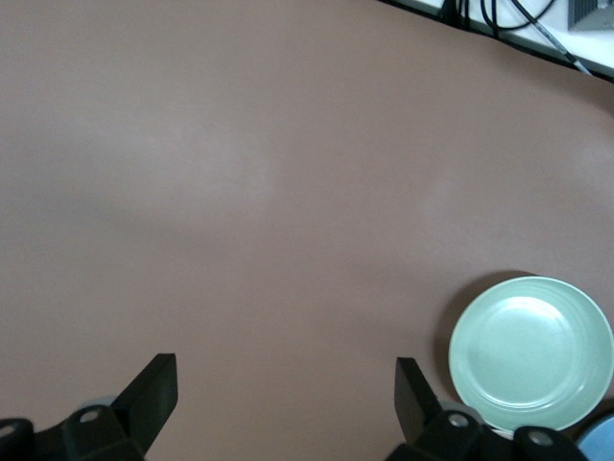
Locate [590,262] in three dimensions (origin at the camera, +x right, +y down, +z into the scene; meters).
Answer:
(0.356, 0.036, 0.468)

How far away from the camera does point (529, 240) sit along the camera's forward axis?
1.540 feet

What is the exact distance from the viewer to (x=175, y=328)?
0.489 meters

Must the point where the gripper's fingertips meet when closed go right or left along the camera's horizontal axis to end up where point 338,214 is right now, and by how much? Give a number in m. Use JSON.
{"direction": "right", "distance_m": 0.046}

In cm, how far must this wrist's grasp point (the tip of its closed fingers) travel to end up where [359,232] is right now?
32.7

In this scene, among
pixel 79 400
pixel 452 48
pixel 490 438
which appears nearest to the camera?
pixel 490 438

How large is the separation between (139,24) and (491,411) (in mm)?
665

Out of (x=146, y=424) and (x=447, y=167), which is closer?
(x=146, y=424)

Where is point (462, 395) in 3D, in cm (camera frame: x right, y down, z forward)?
(18.9, 19.9, 45.8)

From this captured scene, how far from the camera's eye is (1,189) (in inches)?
19.10

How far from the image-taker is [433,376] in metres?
0.483

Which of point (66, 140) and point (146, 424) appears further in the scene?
point (66, 140)

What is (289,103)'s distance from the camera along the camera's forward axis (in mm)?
470

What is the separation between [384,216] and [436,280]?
0.348 ft

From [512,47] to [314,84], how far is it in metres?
0.252

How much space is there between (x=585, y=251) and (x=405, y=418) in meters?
0.462

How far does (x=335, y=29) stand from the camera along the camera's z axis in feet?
1.521

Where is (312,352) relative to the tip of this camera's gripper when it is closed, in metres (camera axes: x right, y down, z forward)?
(0.013, 0.092, 0.321)

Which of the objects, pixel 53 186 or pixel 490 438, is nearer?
pixel 490 438

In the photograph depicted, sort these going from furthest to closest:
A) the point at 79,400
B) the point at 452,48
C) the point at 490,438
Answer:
1. the point at 79,400
2. the point at 452,48
3. the point at 490,438

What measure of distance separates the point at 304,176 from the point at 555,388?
41.7cm

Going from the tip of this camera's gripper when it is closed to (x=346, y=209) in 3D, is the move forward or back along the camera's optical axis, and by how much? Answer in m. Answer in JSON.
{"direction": "forward", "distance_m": 0.311}

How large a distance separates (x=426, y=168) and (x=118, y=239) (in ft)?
1.340

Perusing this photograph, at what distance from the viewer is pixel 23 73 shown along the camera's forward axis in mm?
477

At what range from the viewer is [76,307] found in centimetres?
49.1

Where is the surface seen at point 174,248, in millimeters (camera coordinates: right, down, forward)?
(-177, 18, 484)

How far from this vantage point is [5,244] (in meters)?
0.489
